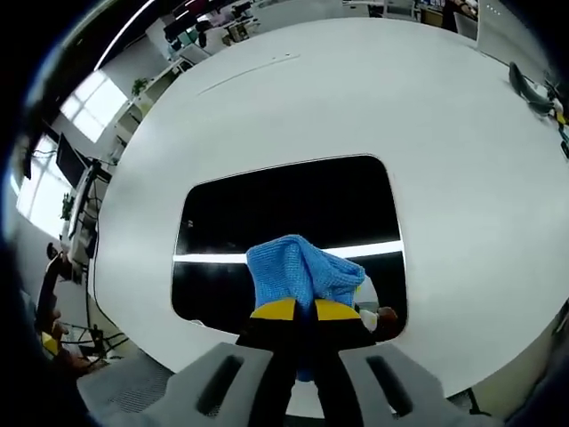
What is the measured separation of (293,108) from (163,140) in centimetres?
31.3

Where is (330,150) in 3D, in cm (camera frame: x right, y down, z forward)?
(3.5, -6.6, 17.6)

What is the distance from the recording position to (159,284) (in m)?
0.181

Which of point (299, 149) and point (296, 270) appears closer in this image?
point (296, 270)

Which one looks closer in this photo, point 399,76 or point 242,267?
point 242,267

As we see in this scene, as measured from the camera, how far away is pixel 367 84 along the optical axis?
20.4 centimetres

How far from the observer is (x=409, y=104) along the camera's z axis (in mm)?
174

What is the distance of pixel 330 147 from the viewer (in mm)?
178

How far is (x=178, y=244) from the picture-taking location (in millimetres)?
188

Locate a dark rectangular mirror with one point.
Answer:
[293, 222]

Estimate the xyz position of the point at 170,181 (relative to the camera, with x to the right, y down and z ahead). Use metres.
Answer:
(-0.194, -0.055, 0.242)

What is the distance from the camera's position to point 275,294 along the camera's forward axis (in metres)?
0.113

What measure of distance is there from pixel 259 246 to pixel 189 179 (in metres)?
0.177

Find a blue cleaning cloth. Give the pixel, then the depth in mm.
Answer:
[299, 270], 109 mm

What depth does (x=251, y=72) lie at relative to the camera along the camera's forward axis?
12.42 inches

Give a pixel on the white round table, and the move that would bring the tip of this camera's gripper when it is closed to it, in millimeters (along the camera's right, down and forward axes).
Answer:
(268, 107), offset (-50, -214, 108)

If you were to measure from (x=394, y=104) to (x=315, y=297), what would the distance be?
0.233 m

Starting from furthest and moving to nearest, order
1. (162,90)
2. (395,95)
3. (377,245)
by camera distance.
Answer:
(162,90), (395,95), (377,245)

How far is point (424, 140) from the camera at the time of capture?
0.152 metres

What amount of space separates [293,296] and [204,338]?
123 mm
